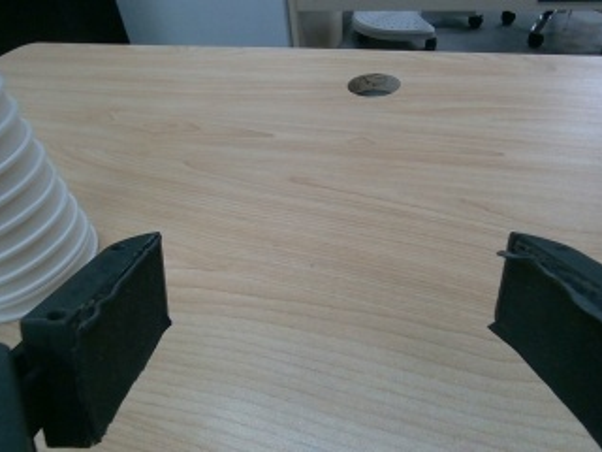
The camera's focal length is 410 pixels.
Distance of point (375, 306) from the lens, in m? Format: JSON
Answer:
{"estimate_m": 0.210}
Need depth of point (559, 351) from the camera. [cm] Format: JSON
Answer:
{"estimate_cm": 7.7}
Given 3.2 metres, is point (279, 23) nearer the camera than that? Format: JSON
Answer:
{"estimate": true}
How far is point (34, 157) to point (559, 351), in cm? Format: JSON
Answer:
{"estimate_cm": 23.4}
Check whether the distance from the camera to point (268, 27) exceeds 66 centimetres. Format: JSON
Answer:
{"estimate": true}
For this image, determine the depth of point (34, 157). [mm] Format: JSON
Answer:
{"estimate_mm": 207}
